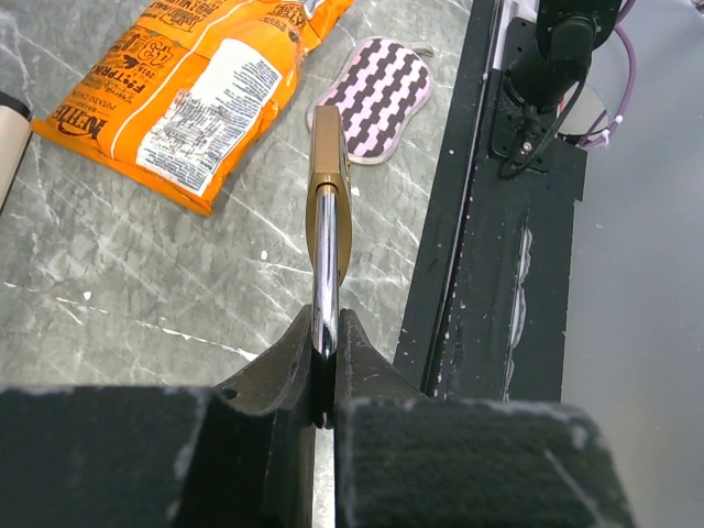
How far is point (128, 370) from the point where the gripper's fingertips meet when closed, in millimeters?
253

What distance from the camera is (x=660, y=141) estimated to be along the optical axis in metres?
0.505

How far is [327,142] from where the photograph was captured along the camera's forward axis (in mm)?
148

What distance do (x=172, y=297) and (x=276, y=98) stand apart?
0.201 meters

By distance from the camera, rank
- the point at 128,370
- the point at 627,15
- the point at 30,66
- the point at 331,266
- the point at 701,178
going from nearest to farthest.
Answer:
the point at 331,266 < the point at 128,370 < the point at 30,66 < the point at 701,178 < the point at 627,15

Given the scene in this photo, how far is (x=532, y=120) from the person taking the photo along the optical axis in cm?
45.9

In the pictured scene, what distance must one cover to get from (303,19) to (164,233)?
24.0cm

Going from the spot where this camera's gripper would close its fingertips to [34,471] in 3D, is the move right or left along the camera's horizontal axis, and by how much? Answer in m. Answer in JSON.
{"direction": "left", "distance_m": 0.017}

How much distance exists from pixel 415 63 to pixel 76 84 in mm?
326

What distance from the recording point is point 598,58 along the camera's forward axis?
527 millimetres

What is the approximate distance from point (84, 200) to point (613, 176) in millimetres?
532

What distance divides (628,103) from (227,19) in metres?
0.466

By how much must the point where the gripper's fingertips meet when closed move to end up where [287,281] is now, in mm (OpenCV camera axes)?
(-49, -5, 225)

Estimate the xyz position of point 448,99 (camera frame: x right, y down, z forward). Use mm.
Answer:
(106, -182, 466)

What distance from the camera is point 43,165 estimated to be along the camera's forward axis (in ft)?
1.188

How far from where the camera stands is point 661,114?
1.702ft

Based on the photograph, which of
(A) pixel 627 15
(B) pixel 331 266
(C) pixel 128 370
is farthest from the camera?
(A) pixel 627 15

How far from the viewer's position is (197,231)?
37.1 centimetres

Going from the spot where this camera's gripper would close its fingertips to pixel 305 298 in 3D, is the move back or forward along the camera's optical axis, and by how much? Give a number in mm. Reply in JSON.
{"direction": "forward", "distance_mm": 224}

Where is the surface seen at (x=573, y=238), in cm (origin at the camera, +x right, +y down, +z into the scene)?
(22.9, -2.9, 44.0)

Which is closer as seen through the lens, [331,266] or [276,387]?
[276,387]

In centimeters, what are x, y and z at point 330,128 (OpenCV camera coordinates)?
(-0.7, -5.0, 15.5)

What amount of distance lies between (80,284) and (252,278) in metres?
0.135

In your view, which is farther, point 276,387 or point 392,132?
point 392,132

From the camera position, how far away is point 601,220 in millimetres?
453

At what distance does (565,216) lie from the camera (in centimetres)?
44.6

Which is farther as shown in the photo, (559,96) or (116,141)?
(559,96)
